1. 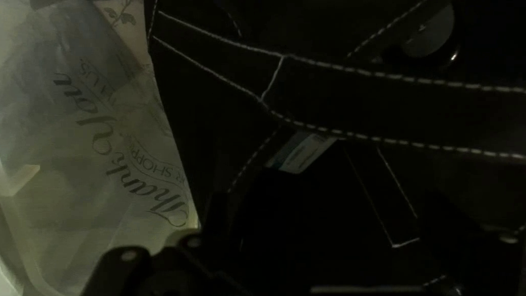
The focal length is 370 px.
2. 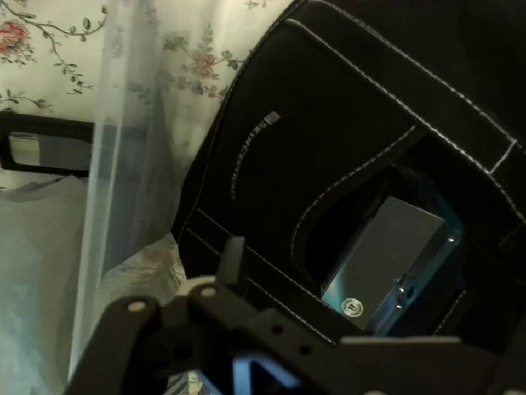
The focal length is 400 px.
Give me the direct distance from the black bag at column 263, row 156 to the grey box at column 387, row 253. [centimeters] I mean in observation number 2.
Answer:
approximately 12.6 cm
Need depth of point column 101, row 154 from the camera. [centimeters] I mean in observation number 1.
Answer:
approximately 32.8 cm
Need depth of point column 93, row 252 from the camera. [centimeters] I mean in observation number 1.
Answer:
approximately 28.8 cm
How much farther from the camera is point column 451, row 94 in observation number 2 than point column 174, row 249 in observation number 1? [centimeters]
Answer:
11.1 cm
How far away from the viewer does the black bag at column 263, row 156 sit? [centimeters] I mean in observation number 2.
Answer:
approximately 31.6 cm
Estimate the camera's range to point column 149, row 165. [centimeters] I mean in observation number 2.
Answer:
approximately 28.7 cm
